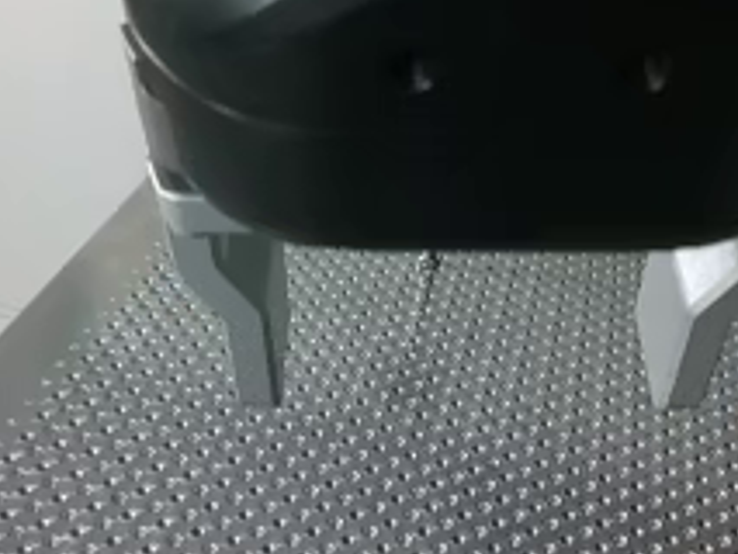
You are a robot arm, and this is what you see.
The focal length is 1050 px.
Operator: Can you see whether the surface at x=247, y=448 or the surface at x=5, y=230 is farther from the camera?
Robot: surface at x=5, y=230
Operator: The surface at x=476, y=469 and the surface at x=604, y=372: which is further from the camera?
Robot: surface at x=604, y=372
Operator: Quick one: depth of the surface at x=427, y=503? (Unit: cm)
Robot: 61.0
Operator: Give me the depth of the surface at x=712, y=448. (Unit: cm)
Robot: 68.0
Operator: Compute the depth of the surface at x=694, y=451 in camera coordinates. (Unit: cm)
Robot: 67.6
